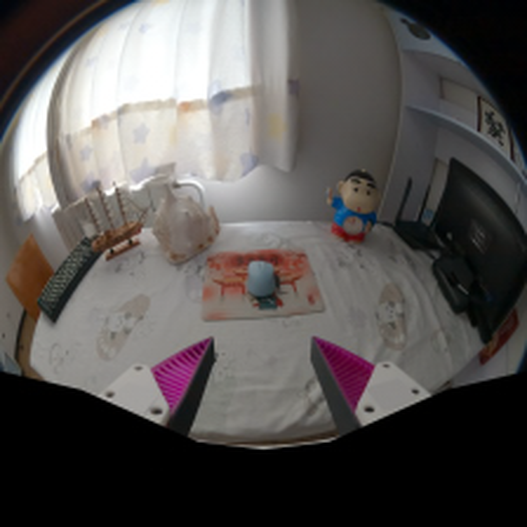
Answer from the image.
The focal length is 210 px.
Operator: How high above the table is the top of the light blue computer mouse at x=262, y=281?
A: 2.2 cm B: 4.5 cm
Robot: B
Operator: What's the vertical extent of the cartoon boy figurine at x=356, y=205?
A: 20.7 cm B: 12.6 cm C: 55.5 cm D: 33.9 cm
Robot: A
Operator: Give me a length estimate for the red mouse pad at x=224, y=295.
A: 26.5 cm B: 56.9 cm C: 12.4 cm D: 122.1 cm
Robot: A
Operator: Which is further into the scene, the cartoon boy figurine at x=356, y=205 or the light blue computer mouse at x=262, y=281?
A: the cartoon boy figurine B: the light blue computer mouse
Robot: A
